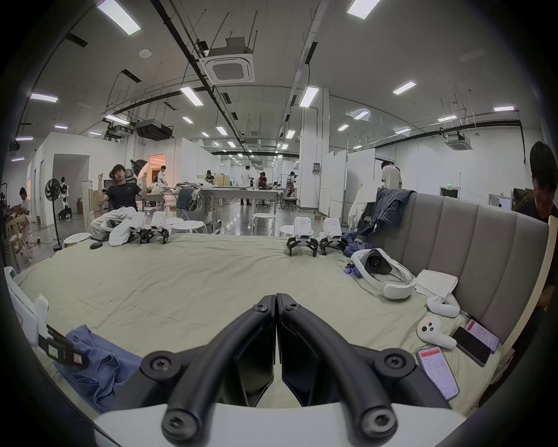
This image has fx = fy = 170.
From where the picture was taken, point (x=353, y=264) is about 2 ft away.
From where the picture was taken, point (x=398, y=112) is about 17 ft away.
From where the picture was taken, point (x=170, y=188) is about 8 ft away.
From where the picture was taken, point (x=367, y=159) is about 10 ft away.
